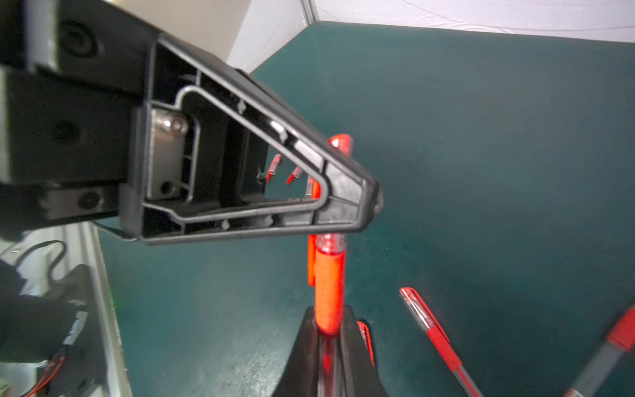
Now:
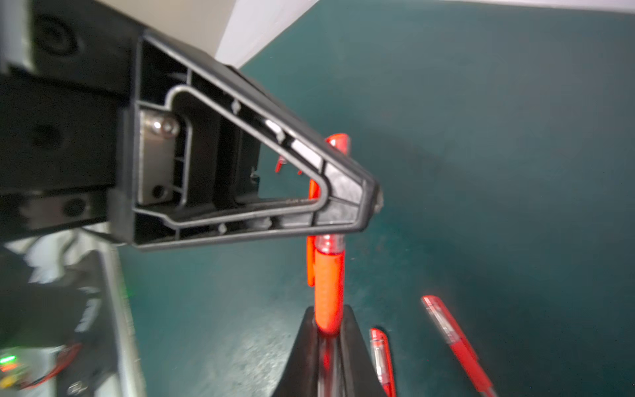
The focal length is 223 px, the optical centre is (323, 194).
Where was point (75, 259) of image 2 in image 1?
[63, 274]
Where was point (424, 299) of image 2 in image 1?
[401, 290]
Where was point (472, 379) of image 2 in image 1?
[446, 361]
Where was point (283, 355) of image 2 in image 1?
[272, 353]
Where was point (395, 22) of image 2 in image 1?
[373, 48]
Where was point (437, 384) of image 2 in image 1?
[415, 368]
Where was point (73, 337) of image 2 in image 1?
[59, 350]
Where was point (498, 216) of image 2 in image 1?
[465, 215]
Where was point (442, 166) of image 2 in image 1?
[416, 173]
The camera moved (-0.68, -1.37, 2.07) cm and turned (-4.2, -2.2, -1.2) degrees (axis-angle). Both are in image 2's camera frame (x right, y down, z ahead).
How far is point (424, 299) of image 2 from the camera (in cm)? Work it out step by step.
Same point in image 1: (401, 290)
Lens distortion: small, but non-square pixels can throw off triangulation
Depth by eye ≈ 20.1 cm
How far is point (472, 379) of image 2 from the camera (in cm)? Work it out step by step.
Same point in image 1: (446, 361)
Lens distortion: small, but non-square pixels can throw off triangulation
Depth by eye ≈ 16.8 cm
